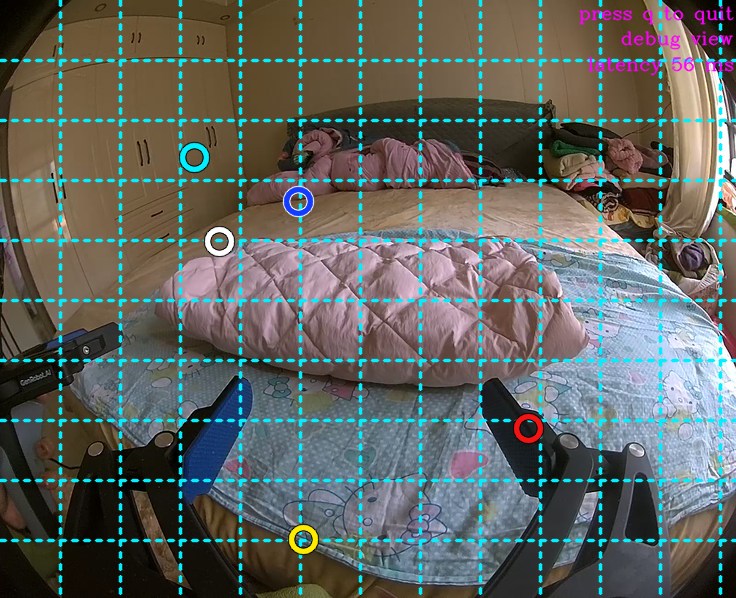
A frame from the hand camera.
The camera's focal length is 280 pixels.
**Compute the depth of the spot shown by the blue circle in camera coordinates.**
1.551 m, roughly.

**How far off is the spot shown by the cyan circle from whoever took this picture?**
Its depth is about 1.980 m.

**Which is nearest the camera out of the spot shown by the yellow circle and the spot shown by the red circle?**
Closer: the spot shown by the red circle

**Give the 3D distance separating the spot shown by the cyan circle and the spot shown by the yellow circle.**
approx 2.812 m

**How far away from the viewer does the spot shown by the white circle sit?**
The spot shown by the white circle sits about 1.021 m away.

